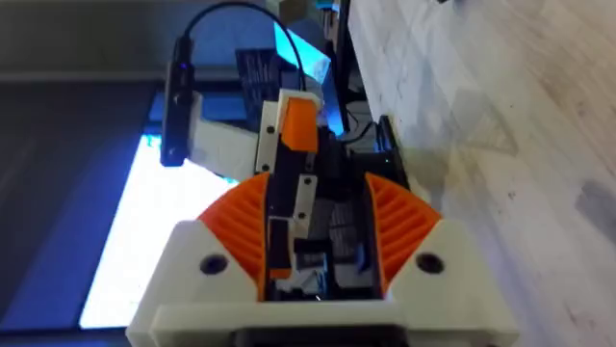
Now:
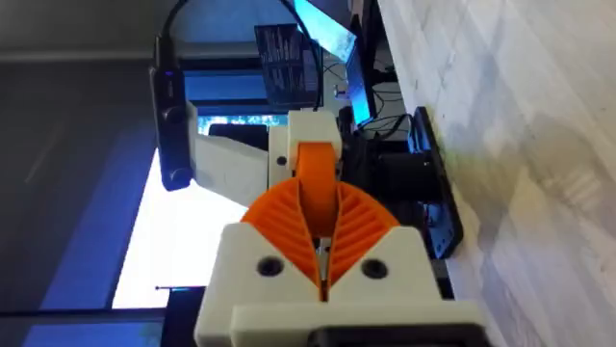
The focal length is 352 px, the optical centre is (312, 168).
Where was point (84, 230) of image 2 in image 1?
[54, 247]
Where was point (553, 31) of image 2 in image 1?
[467, 49]
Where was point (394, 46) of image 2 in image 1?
[363, 67]
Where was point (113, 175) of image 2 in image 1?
[87, 192]
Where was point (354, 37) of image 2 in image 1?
[329, 60]
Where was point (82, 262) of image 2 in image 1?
[50, 280]
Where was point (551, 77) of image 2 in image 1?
[467, 82]
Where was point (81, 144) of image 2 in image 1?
[55, 160]
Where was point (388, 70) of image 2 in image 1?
[359, 90]
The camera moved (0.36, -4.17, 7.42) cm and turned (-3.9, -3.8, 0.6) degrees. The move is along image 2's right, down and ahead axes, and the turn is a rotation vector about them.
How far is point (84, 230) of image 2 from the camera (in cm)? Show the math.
Same point in image 1: (54, 247)
Lens distortion: small
With the camera's turn undone = (54, 247) rotated by (3.9, 3.8, -0.6) degrees = (92, 222)
Parallax in x = 92 - 84 = 8 px, too small to triangulate
Estimated depth: about 228.5 cm
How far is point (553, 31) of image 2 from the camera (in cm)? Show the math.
Same point in image 1: (467, 49)
Lens distortion: small
With the camera's turn undone = (467, 49) rotated by (3.9, 3.8, -0.6) degrees = (499, 15)
Parallax in x = 499 - 553 = -54 px
Pixels from centre = 499 - 312 = 187 px
Depth = (focal length * move right - pixels from centre * move ahead) / parallax = (352 * 0.36 - 187 * 7.42) / (-54) = (126.72 - 1387.54) / (-54) = -1260.82 / (-54) = 23.3 cm
